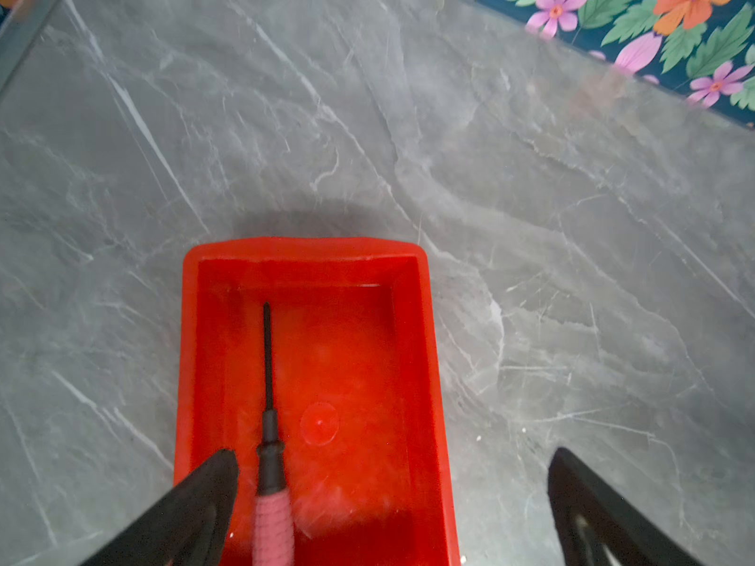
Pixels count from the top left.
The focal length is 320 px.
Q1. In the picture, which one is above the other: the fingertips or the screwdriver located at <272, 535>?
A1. the fingertips

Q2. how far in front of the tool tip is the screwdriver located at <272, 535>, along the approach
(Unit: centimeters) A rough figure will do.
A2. 3 centimeters

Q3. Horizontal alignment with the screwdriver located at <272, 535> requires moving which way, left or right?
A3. left

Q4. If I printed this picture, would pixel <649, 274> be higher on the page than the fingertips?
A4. yes

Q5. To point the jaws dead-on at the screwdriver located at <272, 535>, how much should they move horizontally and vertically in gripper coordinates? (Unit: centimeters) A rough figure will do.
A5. 7 centimeters left and 10 centimeters down

